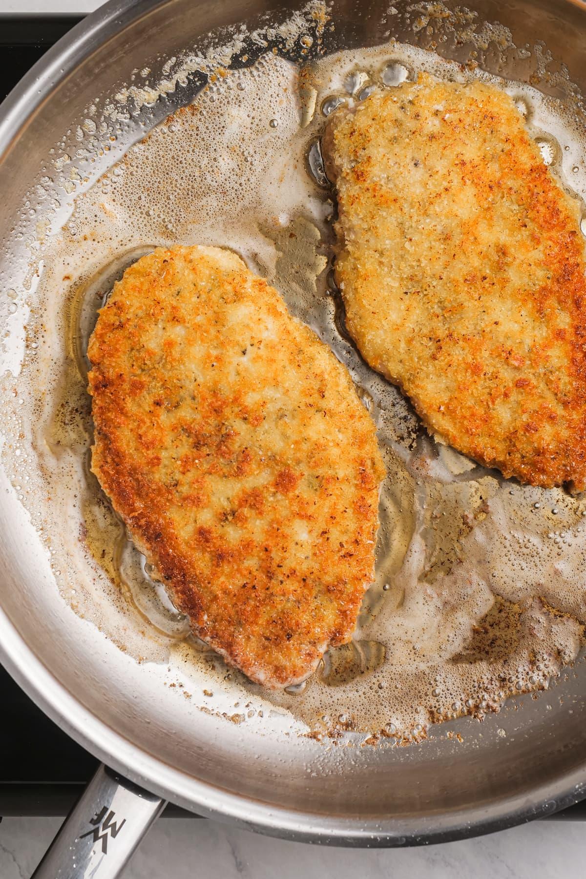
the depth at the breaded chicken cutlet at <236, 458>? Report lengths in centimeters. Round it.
Estimated at 30 cm.
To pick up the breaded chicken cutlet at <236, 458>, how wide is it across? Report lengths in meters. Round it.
About 0.10 m, judging by the image.
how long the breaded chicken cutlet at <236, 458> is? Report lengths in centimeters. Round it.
close to 16 cm
